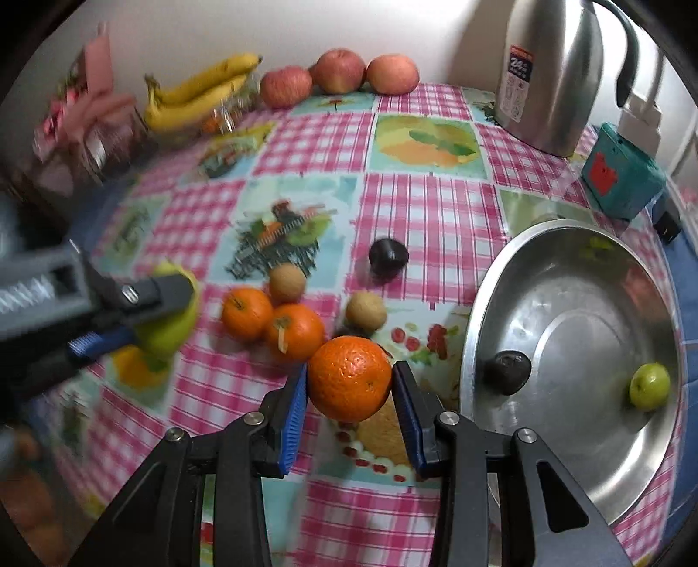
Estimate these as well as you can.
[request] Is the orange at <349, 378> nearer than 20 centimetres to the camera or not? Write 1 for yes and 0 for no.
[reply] 1
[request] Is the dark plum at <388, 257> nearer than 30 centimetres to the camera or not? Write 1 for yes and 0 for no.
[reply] 1
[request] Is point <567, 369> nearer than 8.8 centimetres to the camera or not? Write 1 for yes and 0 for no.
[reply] 0
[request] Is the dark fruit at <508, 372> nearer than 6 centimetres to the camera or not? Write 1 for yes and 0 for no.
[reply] 0
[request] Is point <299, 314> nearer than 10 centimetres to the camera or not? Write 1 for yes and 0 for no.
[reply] 0
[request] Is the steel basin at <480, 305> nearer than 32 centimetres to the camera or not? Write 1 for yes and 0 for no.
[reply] 1
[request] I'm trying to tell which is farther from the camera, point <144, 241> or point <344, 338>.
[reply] Point <144, 241>.
